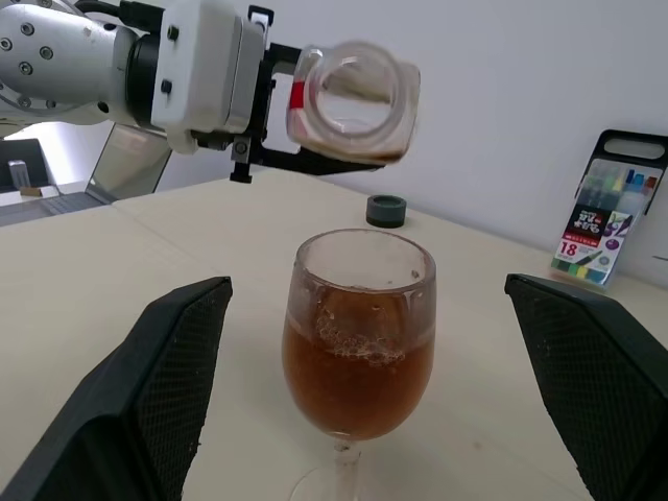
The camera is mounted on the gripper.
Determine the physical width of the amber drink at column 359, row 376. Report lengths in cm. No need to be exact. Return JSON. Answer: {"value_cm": 7}
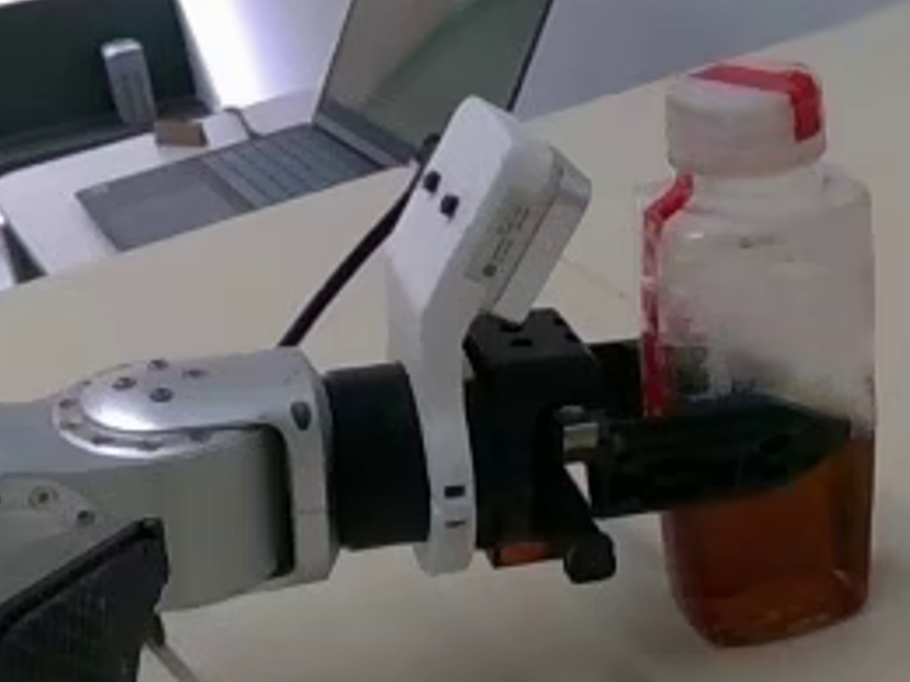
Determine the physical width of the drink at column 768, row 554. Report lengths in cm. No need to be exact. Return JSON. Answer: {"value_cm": 6}
